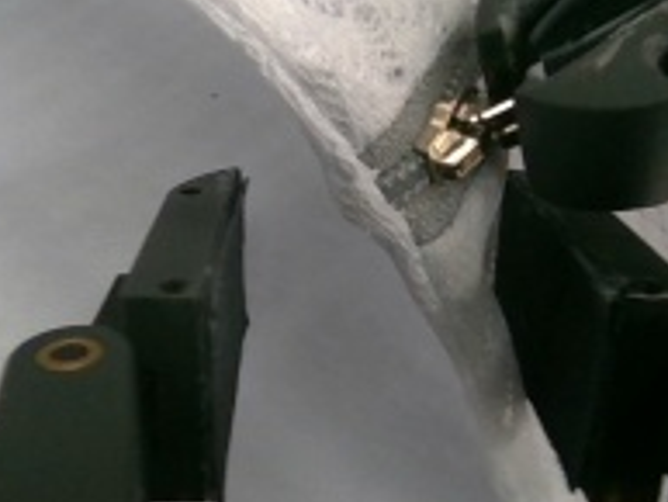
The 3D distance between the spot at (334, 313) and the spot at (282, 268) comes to 0.012 m.
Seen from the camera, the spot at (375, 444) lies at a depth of 0.130 m.
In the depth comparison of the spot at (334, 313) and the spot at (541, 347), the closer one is the spot at (541, 347).
